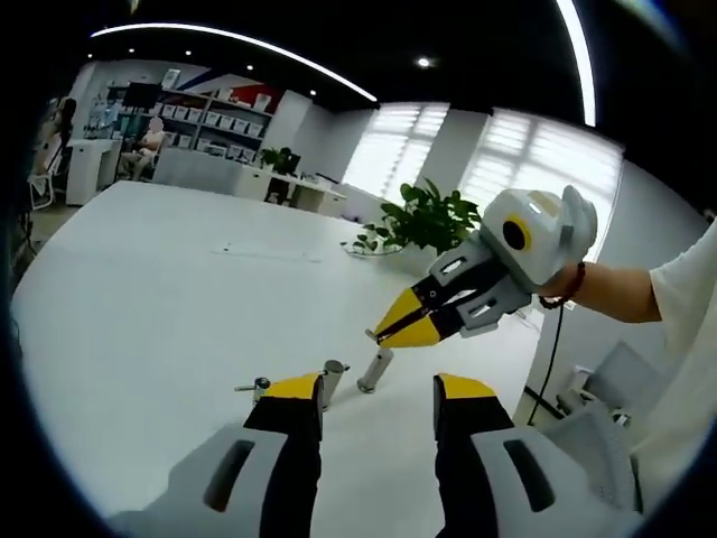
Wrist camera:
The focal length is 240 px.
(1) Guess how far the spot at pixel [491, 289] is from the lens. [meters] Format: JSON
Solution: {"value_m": 0.176}
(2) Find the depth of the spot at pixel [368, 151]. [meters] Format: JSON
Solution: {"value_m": 3.778}
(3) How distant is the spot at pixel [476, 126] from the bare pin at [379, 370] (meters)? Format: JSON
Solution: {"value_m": 3.073}
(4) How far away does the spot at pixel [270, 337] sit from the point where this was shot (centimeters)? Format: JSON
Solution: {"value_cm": 29.1}
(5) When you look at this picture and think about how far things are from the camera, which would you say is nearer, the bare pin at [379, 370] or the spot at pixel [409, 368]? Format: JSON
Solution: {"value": "bare pin at [379, 370]"}
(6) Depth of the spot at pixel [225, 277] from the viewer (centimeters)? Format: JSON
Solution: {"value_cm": 36.1}
